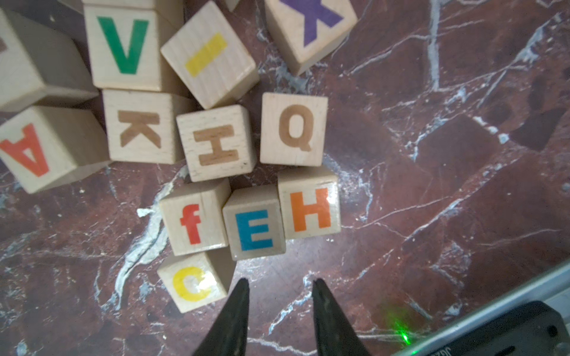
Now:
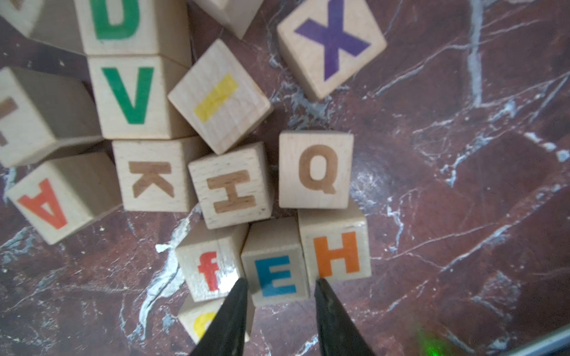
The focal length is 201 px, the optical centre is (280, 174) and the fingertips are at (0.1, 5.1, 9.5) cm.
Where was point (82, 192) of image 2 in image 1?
[67, 141]
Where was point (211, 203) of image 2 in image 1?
[196, 156]
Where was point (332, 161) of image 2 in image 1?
[309, 120]
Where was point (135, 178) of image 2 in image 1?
[124, 127]
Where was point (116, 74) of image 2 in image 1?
[112, 24]
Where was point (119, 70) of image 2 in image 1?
[115, 20]
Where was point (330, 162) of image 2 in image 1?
[307, 121]
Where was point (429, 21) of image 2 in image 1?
[396, 12]
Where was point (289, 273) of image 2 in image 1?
[267, 227]
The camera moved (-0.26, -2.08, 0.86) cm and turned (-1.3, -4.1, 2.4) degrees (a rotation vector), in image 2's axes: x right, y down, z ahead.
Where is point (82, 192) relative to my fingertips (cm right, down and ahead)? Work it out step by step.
In image 1: (67, 141)
Lens distortion: small
With the camera's turn undone = (67, 141) rotated by (1.3, 4.1, -2.4) degrees = (94, 147)
Disparity in y = 147 - 192 = -45 px
Pixels from centre = 147 - 174 = -27 px
Depth = (focal length * move down - pixels from centre * move ahead) / disparity = (201 * (-2.08) - (-27) * 0.86) / (-45) = (-418.08 - (-23.22)) / (-45) = -394.86 / (-45) = 8.8 cm
Right of the camera = (x - centre x) * depth / focal length = (82 - 280) * 8.8 / 201 = -8.7 cm
Down from the camera = (y - centre y) * depth / focal length = (192 - 174) * 8.8 / 201 = 0.8 cm
Offset = (right, down, depth) - fingertips = (-8.7, 0.8, 8.8) - (0.1, 5.1, 9.5) = (-8.8, -4.3, -0.7) cm
Between the fingers? no
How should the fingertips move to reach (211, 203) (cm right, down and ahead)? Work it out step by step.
In image 1: (196, 156)
Lens distortion: small
With the camera's turn undone = (196, 156) rotated by (1.3, 4.1, -2.4) degrees = (212, 155)
Disparity in y = 155 - 203 = -48 px
Pixels from centre = 155 - 174 = -19 px
Depth = (focal length * move down - pixels from centre * move ahead) / disparity = (201 * (-2.08) - (-19) * 0.86) / (-48) = (-418.08 - (-16.34)) / (-48) = -401.74 / (-48) = 8.4 cm
Right of the camera = (x - centre x) * depth / focal length = (211 - 280) * 8.4 / 201 = -2.9 cm
Down from the camera = (y - centre y) * depth / focal length = (203 - 174) * 8.4 / 201 = 1.2 cm
Offset = (right, down, depth) - fingertips = (-2.9, 1.2, 8.4) - (0.1, 5.1, 9.5) = (-3.0, -3.9, -1.1) cm
Between the fingers? no
